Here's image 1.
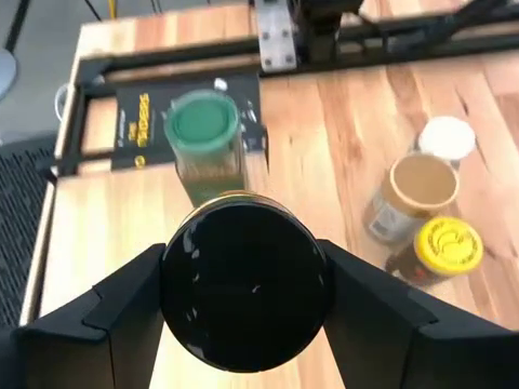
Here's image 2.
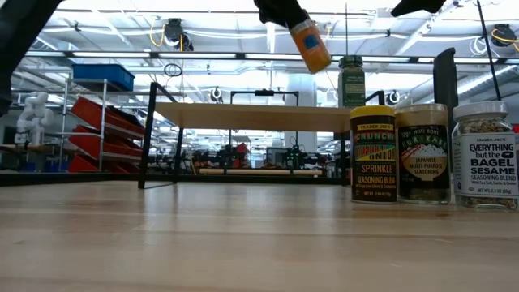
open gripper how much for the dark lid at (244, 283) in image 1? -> 1.7 inches
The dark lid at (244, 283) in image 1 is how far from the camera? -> 3.4 inches
